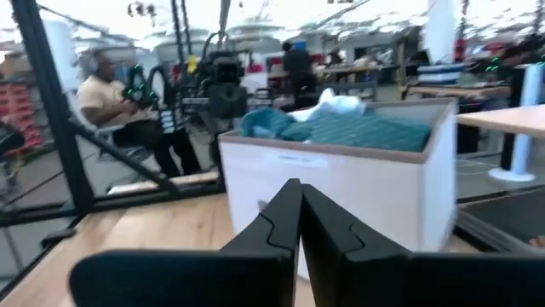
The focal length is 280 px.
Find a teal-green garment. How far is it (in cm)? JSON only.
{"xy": [370, 130], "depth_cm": 31.5}
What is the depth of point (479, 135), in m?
3.17
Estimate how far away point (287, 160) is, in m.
0.35
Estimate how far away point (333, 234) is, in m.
0.07
